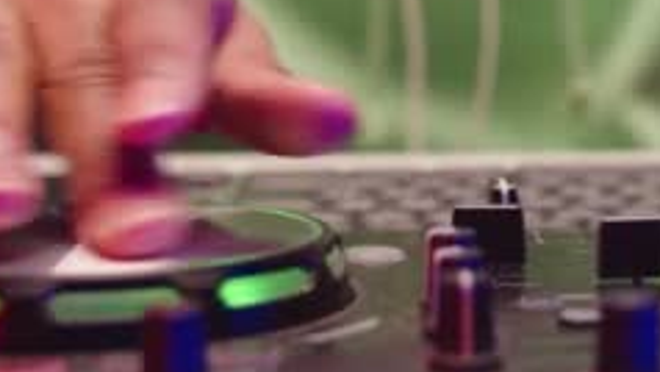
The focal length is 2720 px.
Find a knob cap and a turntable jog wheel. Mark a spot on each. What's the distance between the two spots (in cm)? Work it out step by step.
Knob cap: at (464, 320), depth ≈ 61.0 cm
Turntable jog wheel: at (79, 281), depth ≈ 62.5 cm
Offset in the image plane ≈ 8.9 cm
Depth offset = 62.5 - 61.0 = 1.5 cm
Distance = √(offset in the image plane² + depth offset²) = √(8.9² + 1.5²) = 9.0 cm
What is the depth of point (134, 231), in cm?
64.7
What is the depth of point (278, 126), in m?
0.749
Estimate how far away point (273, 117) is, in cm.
74.8
